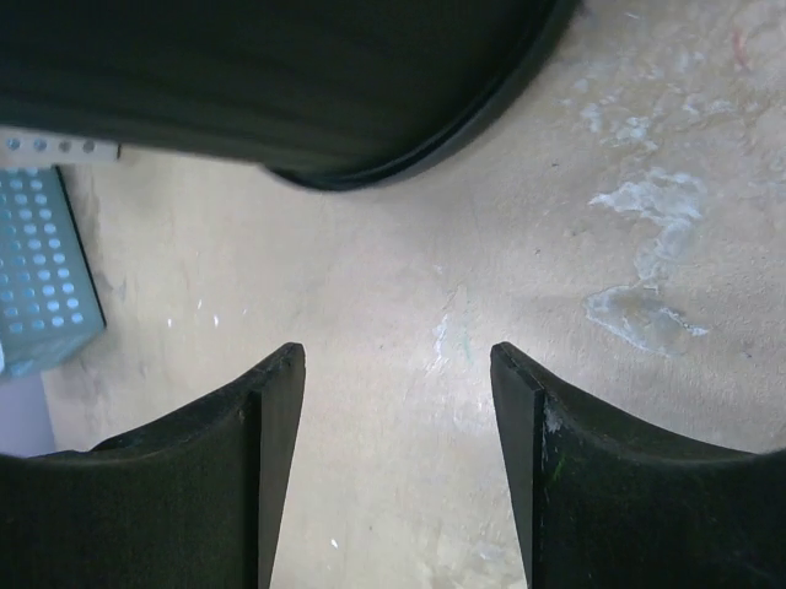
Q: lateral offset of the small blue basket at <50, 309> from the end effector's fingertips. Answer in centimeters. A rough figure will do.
left by 31 centimeters

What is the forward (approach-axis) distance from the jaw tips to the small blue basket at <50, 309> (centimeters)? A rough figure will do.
approx. 18 centimeters

